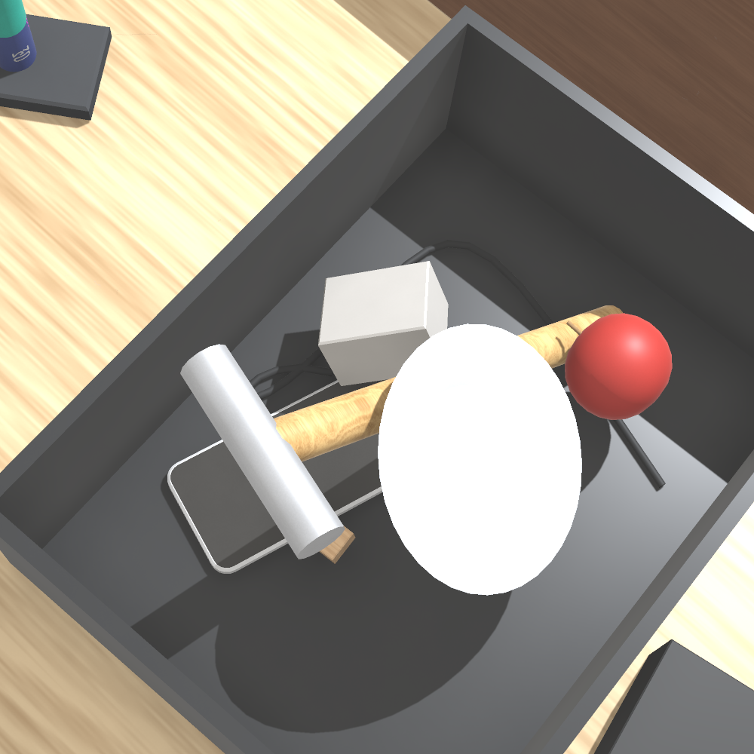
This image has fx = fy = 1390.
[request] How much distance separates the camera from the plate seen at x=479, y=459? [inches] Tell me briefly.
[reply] The distance from the camera to the plate seen at x=479, y=459 is 29.5 inches.
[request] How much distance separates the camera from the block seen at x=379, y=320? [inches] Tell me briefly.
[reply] The distance from the camera to the block seen at x=379, y=320 is 31.3 inches.
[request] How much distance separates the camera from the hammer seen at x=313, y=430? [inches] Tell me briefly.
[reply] The distance from the camera to the hammer seen at x=313, y=430 is 26.9 inches.
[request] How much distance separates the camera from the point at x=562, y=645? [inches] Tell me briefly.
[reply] The distance from the camera to the point at x=562, y=645 is 31.6 inches.
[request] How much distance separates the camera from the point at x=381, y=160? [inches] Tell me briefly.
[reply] The distance from the camera to the point at x=381, y=160 is 33.5 inches.
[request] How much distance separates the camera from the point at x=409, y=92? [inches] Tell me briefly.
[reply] The distance from the camera to the point at x=409, y=92 is 31.7 inches.
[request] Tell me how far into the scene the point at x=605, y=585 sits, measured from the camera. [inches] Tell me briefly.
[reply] Measured from the camera, the point at x=605, y=585 is 32.1 inches away.
